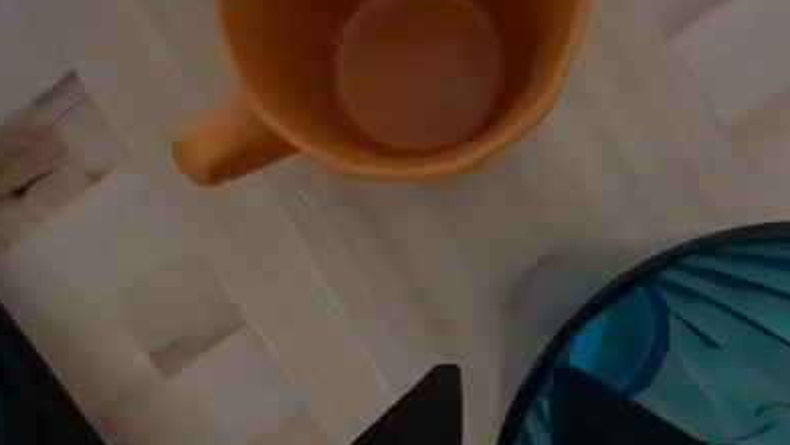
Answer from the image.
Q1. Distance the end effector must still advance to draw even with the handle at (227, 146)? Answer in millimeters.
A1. Roughly 77 millimeters.

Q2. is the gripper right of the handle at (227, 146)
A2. Yep.

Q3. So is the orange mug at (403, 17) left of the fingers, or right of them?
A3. Left.

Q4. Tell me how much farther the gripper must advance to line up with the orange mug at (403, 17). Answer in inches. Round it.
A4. Roughly 6 inches.

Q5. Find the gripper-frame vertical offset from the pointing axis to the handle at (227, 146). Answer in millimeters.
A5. Up by 31 millimeters.

